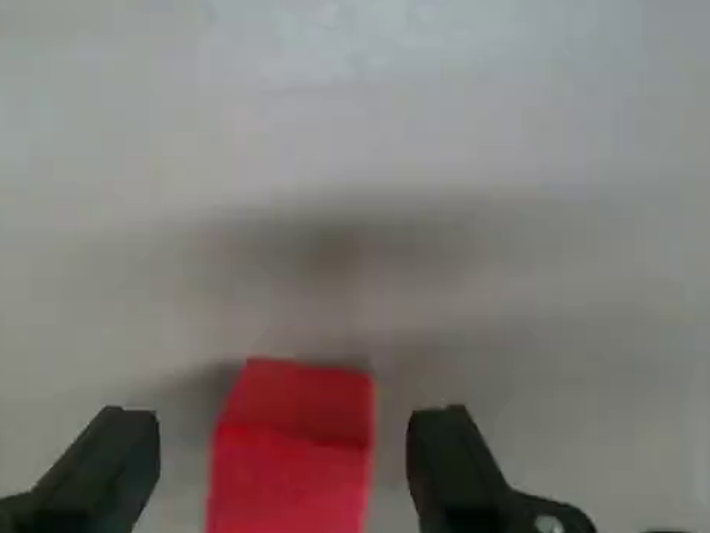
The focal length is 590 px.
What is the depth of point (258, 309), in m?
0.22
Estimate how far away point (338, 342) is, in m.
0.22
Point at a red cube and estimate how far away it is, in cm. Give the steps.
Pixel: (289, 467)
Edge pixels: (211, 456), (371, 476)
Span in pixels = √((371 - 211)² + (476 - 456)²) = 161 px
Actual span ≈ 4.6 cm
Distance = focal length · actual span / span in pixels = 590 · 4.6 / 161 = 16.9 cm
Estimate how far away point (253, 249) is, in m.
0.21
